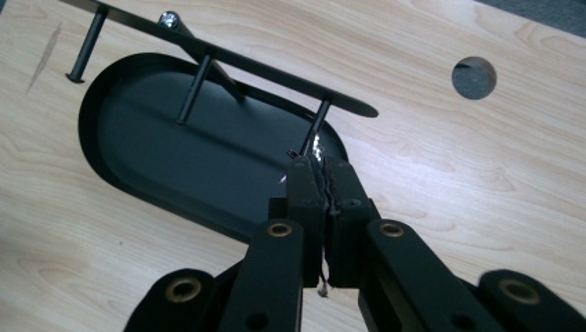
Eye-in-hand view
What's the range from the camera to point (225, 125)?
A: 20.7 centimetres B: 34.1 centimetres
B: 34.1 centimetres

Say how far point (364, 209) is from point (39, 72).
A: 93.7 centimetres B: 44.4 centimetres
B: 44.4 centimetres

Is point (427, 163) nearer the camera than point (405, 242), or is it the reverse?
A: point (427, 163) B: point (405, 242)
B: point (405, 242)

Distance of point (364, 209) from the lens?
A: 7.8 centimetres B: 3.2 centimetres C: 5.0 centimetres
A: 7.8 centimetres

What margin of depth does point (39, 72) have over point (397, 252)?
A: 29.4 centimetres B: 20.8 centimetres
A: 29.4 centimetres

I'd like the distance from the camera to point (130, 139).
A: 34.5 centimetres B: 70.6 centimetres C: 144.8 centimetres
A: 34.5 centimetres

